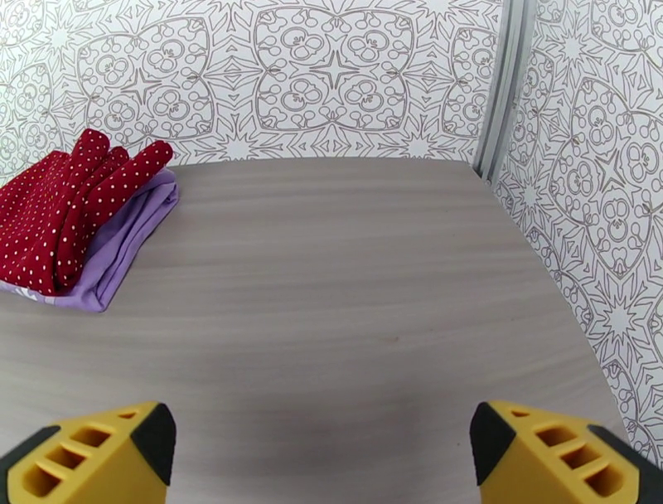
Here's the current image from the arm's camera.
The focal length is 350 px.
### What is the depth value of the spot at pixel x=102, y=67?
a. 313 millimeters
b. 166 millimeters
a

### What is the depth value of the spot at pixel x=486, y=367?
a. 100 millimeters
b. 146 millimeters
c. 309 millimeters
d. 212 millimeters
d

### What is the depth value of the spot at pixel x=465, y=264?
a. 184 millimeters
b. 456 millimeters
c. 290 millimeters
c

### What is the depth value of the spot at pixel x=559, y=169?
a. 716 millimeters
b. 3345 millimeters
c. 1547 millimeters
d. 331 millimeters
d

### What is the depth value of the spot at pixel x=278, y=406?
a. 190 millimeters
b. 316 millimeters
a

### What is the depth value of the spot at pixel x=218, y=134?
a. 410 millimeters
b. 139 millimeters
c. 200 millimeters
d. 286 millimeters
a

